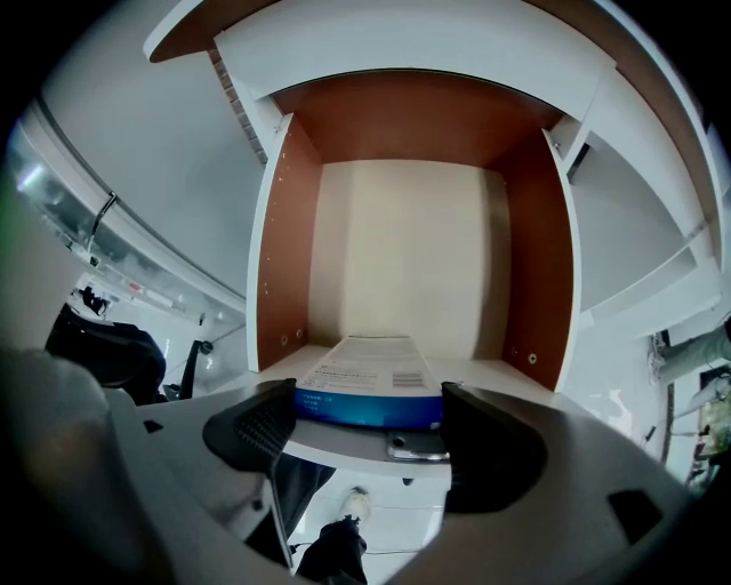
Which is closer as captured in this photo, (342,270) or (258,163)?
(342,270)

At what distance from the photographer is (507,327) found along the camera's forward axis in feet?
0.630

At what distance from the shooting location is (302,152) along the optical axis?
169 millimetres

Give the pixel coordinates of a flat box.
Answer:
(368,368)

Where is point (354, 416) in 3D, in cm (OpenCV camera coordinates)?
(-0.5, 5.9, 7.1)

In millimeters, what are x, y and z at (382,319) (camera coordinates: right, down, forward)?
(21, 35, 220)

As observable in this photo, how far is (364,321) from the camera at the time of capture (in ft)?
0.733

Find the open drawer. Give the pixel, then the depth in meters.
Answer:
[282,239], 0.164 meters

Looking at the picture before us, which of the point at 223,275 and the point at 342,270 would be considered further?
the point at 223,275

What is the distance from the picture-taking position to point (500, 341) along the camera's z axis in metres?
0.195

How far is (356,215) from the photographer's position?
222 mm

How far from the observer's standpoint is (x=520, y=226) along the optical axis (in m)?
0.169

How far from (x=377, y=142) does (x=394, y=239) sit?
13.4cm

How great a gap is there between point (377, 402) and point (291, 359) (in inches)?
5.48

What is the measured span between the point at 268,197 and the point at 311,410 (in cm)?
17.0

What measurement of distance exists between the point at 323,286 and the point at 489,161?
11.66 inches

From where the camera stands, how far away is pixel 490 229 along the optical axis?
7.68 inches

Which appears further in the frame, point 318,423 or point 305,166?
point 305,166

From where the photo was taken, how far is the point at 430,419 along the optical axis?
6.7 cm
